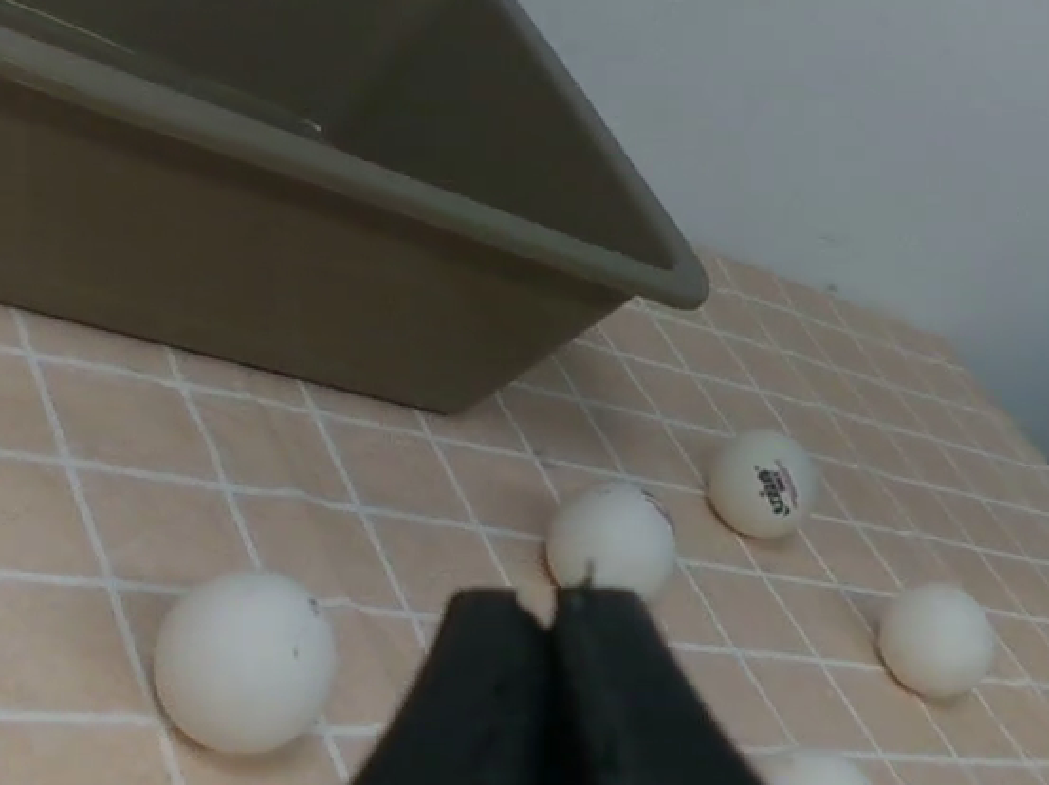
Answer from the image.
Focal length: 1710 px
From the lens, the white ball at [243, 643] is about 356 millimeters away.
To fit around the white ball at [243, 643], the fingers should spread 38 millimeters.
